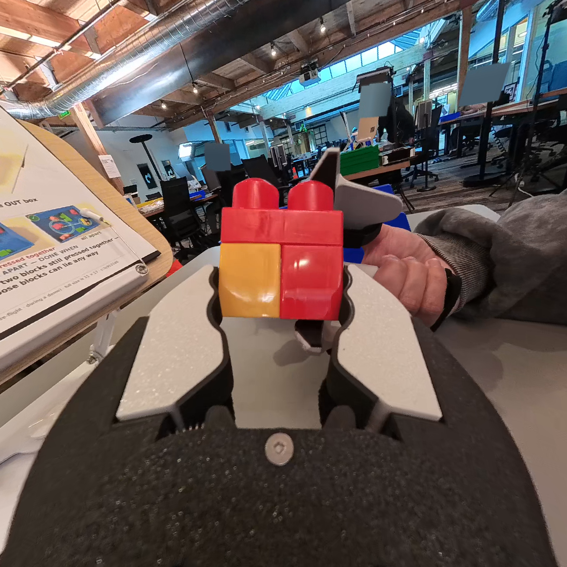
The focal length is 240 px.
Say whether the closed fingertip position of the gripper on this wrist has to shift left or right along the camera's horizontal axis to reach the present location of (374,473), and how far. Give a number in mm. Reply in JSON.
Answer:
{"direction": "right", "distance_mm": 18}

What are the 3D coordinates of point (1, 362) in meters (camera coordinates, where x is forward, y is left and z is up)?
(0.159, 0.189, -0.053)

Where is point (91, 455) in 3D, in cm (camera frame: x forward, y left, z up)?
(5.1, 4.1, -3.7)

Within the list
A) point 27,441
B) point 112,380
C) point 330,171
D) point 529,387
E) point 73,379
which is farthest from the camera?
point 73,379

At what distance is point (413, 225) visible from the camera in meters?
0.53

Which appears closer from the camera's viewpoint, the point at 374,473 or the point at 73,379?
the point at 374,473

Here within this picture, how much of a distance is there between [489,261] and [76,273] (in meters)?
0.37

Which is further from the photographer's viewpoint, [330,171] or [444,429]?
[330,171]

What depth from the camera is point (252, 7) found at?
3.20m

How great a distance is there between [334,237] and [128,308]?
21.57 inches

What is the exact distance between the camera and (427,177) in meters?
3.46

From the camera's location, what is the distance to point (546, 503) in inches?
5.04

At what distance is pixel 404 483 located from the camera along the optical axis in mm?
44

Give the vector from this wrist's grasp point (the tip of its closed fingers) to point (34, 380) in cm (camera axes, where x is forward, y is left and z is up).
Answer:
(22.1, 38.0, -15.8)

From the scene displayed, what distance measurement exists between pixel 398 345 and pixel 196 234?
11.888 feet

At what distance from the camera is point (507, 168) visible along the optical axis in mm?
3020

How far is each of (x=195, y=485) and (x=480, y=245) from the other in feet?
0.85

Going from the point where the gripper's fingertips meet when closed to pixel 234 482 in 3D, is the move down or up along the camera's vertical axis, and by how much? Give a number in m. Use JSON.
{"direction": "down", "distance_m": 0.047}

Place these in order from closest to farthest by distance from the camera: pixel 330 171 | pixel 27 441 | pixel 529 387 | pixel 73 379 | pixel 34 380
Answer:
pixel 330 171 → pixel 529 387 → pixel 27 441 → pixel 73 379 → pixel 34 380

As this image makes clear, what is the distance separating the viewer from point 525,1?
4.18m

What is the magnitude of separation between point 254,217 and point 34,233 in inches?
9.32

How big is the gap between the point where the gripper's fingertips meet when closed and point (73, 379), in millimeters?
373

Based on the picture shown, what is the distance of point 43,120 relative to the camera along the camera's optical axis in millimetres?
4777

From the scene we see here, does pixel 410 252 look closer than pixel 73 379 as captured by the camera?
Yes

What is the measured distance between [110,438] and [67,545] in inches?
0.72

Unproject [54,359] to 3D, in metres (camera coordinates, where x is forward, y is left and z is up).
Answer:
(0.407, 0.392, -0.129)

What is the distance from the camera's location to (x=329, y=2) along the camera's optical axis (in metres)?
3.04
